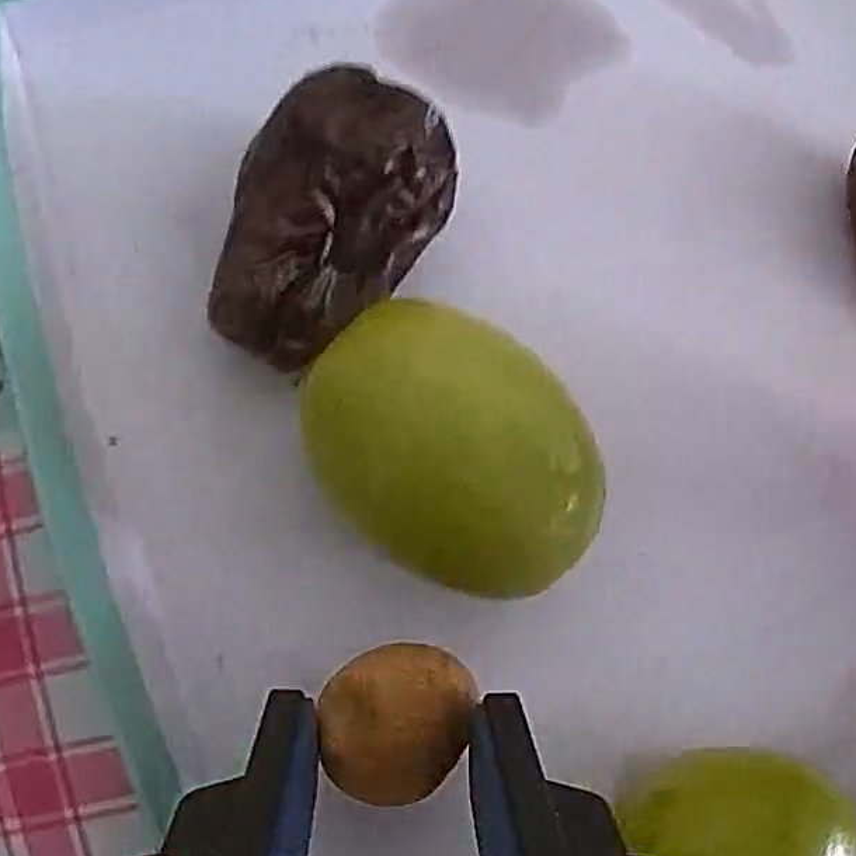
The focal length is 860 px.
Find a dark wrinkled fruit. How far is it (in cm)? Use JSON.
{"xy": [348, 174], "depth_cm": 13.6}
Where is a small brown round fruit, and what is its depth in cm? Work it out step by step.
Location: (395, 706)
Endpoints: (397, 643), (397, 804)
Span in the image = 804 - 643 = 161 px
Real span ≈ 2.5 cm
Depth = focal length × real span / span in the image = 860 × 2.5 / 161 = 13.4 cm
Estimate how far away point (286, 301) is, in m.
0.141
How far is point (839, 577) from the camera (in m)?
0.164
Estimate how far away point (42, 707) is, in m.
0.144
